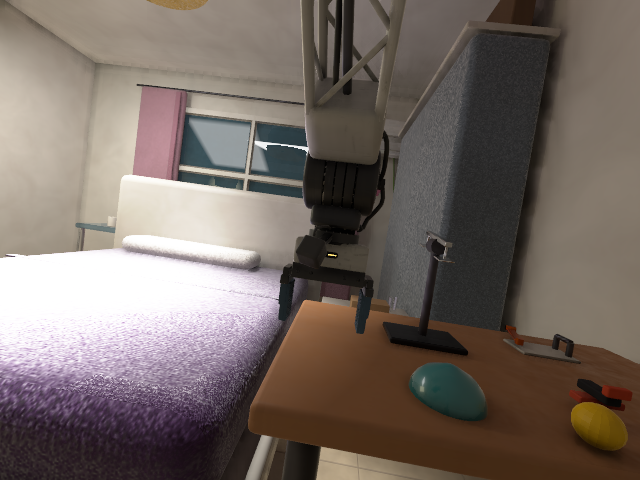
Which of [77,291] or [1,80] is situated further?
[1,80]

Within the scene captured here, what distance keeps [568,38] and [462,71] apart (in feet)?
1.521

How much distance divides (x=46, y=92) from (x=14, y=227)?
58.72 inches

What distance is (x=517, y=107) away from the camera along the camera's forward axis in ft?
4.392

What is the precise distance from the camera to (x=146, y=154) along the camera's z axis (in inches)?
131.01

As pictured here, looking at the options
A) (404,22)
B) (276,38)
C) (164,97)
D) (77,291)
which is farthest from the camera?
(164,97)

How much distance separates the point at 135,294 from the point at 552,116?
2.116 m

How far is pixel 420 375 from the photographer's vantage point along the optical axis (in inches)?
17.74

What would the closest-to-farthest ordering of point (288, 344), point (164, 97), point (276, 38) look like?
point (288, 344) < point (276, 38) < point (164, 97)

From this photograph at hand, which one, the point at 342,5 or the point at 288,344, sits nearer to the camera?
the point at 342,5

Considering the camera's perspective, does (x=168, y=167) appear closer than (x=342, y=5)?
No

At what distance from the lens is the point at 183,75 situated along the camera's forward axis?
133.14 inches

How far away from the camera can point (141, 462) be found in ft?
1.709

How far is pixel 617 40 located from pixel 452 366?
146.5 centimetres

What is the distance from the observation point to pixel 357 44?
2.427 meters

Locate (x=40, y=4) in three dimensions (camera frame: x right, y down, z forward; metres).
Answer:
(-2.567, -2.163, 2.506)

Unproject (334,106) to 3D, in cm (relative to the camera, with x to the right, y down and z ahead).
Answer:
(1.4, -13.0, 26.5)

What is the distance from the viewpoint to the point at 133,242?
208.9cm

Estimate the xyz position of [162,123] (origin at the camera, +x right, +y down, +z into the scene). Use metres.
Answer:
(-1.905, -1.409, 3.299)

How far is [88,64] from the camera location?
11.053ft

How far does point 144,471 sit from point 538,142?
1.945 meters

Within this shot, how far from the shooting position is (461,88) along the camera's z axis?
1.404 m

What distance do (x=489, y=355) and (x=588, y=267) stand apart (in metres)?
0.730
